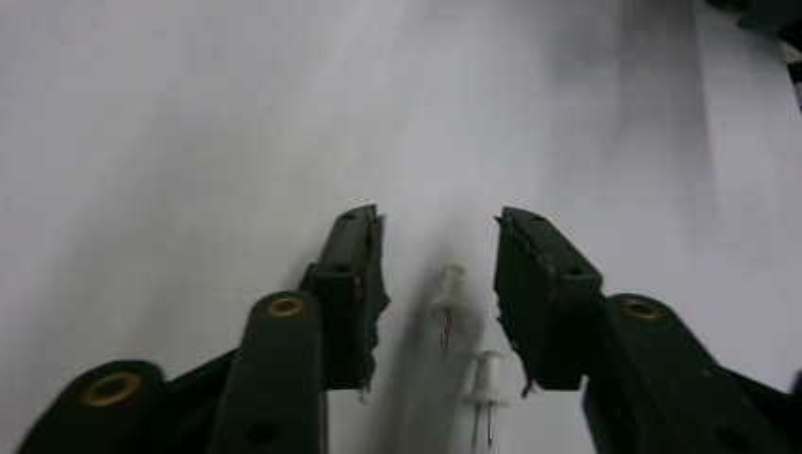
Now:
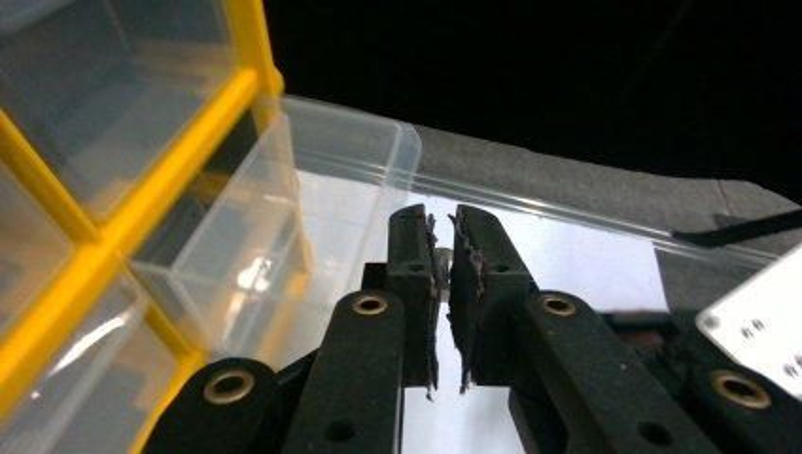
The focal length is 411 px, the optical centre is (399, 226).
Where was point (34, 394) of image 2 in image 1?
out of view
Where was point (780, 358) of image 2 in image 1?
out of view
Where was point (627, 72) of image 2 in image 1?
out of view
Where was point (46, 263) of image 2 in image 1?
out of view
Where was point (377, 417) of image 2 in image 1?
on the gripper
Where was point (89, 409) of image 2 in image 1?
out of view
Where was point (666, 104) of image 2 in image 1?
out of view
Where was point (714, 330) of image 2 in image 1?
out of view
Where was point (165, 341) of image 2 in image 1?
out of view
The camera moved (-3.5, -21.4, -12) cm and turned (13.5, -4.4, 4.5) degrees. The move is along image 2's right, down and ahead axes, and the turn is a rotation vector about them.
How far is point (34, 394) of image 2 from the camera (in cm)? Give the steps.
Same point in image 1: out of view, so can't triangulate
Estimated depth ≈ 12.2 cm
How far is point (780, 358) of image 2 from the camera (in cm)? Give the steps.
Same point in image 1: out of view, so can't triangulate
Estimated depth ≈ 19.2 cm
